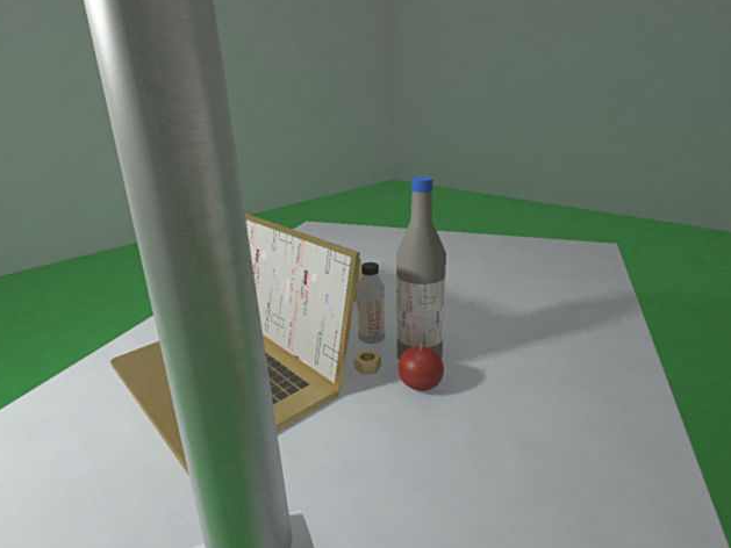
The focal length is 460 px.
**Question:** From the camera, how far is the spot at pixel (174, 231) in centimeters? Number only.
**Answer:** 21.8

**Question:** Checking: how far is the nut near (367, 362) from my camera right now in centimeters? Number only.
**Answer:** 73.3

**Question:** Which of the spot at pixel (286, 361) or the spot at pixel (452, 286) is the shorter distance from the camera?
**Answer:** spot at pixel (286, 361)

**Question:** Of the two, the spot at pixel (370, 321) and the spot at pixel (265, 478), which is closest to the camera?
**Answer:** spot at pixel (265, 478)

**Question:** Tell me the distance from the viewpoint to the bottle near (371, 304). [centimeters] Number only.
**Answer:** 79.4

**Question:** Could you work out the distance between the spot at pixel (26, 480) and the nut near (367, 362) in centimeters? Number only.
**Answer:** 47.7

